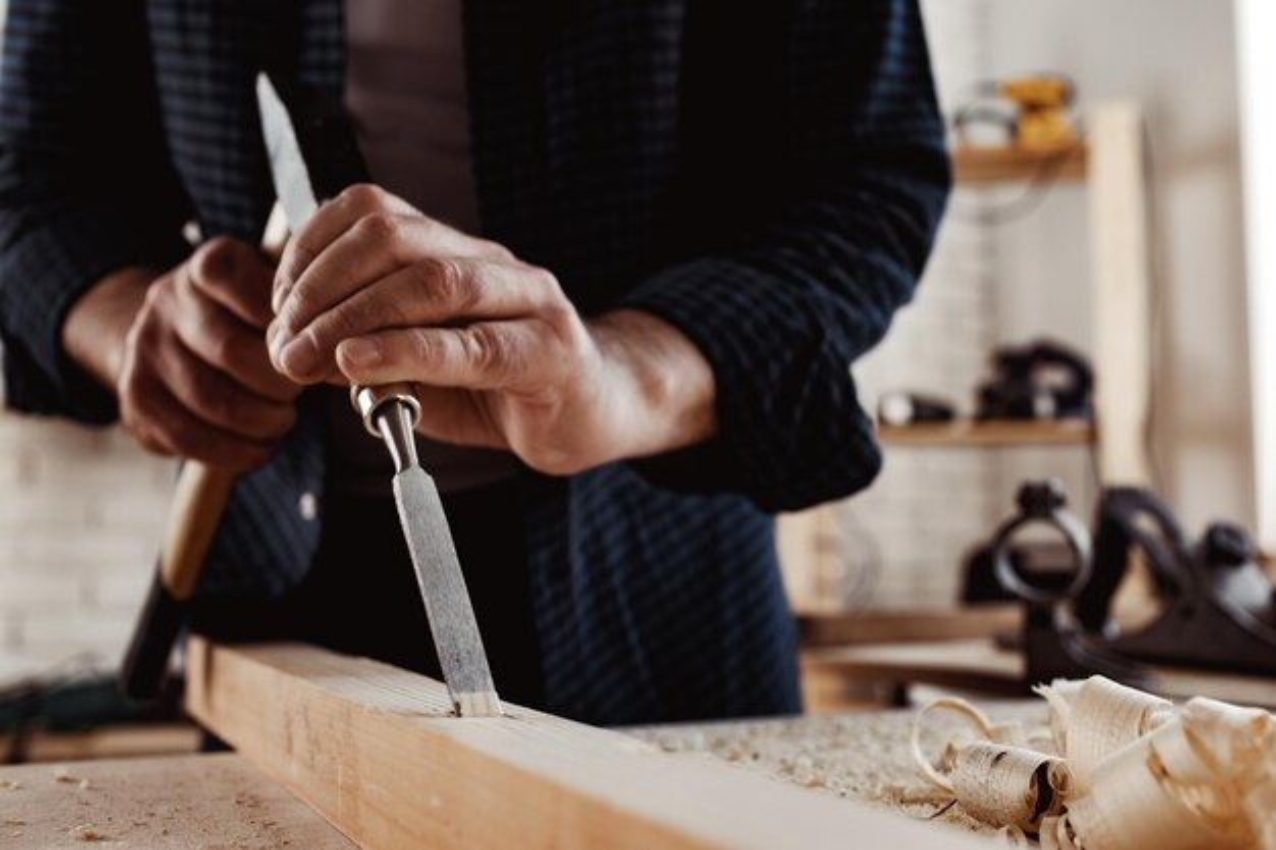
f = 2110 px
Input: please estimate depth for the hammer handle seen at (182,551)
Round it.
Output: 90 cm
